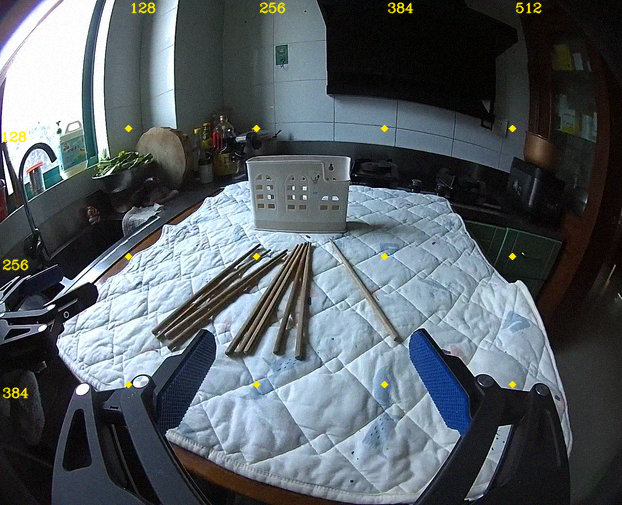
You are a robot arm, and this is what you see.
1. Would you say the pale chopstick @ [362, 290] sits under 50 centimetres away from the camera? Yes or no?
Yes
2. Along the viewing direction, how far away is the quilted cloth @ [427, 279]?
Approx. 34.2 centimetres
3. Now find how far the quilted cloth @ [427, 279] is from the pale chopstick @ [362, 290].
Approx. 11.4 centimetres
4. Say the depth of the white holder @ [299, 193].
Approx. 42.4 centimetres
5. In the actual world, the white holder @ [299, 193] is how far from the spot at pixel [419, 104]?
Approx. 103.1 centimetres
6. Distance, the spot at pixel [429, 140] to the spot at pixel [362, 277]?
Approx. 110.0 centimetres
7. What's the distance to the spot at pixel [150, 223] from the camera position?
Approx. 60.4 centimetres
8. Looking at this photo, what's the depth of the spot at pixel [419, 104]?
Approx. 92.7 centimetres
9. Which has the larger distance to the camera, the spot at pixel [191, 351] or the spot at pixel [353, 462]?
The spot at pixel [353, 462]
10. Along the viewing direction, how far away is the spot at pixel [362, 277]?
Approx. 34.9 centimetres
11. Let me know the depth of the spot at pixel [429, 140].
Approx. 102.5 centimetres
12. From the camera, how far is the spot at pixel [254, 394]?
Approx. 19.8 centimetres
